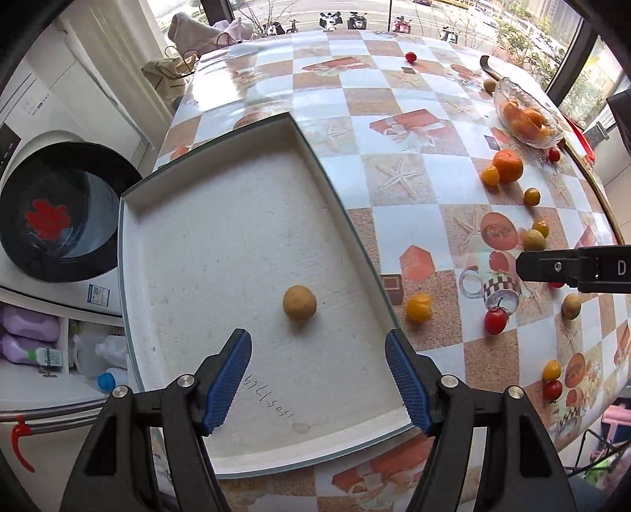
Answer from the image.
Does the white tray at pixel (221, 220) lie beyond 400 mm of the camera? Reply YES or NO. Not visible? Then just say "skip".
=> NO
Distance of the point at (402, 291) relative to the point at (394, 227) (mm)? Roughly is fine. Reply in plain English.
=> A straight line from the point at (394, 227) to the point at (402, 291) would be 56 mm long.
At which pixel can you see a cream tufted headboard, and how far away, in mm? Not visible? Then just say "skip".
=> skip
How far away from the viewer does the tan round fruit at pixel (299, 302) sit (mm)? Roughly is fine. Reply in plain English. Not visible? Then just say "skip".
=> The camera's distance to the tan round fruit at pixel (299, 302) comes out to 165 mm.
